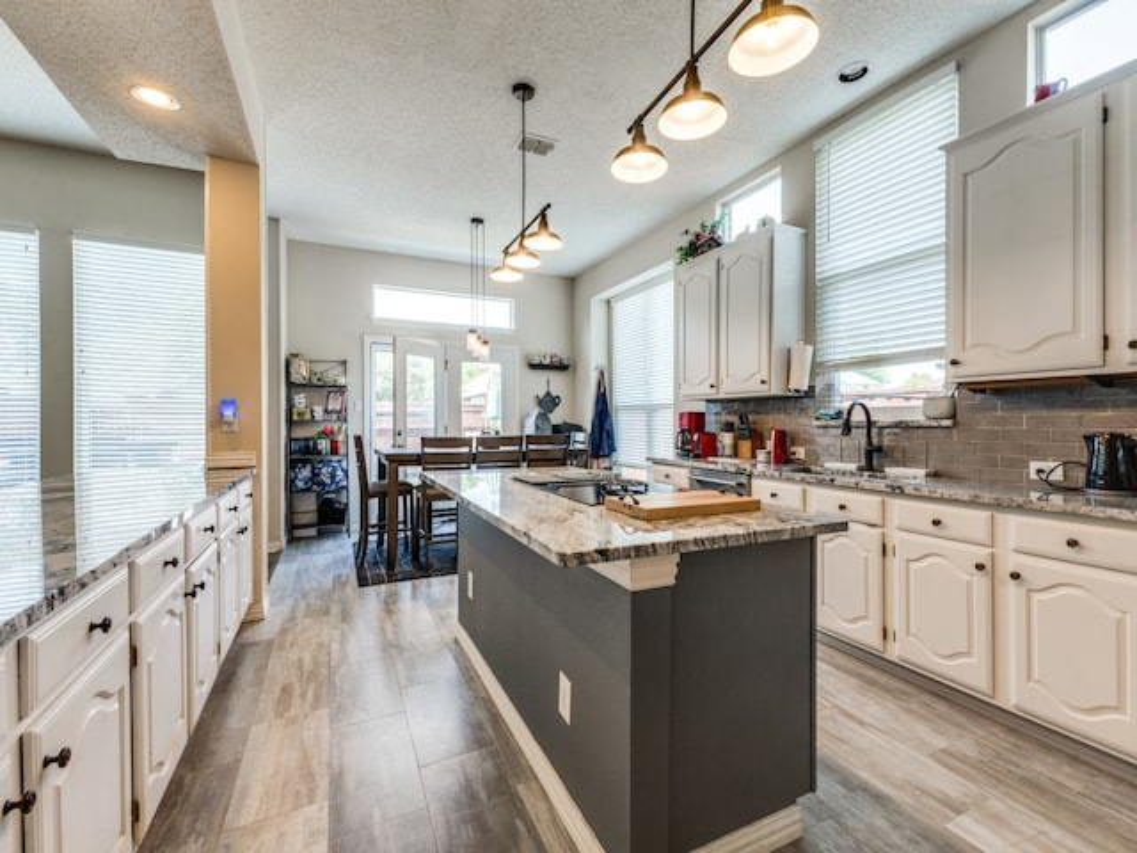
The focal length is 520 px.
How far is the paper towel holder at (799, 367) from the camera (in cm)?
328.2
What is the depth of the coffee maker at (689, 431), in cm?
427.3
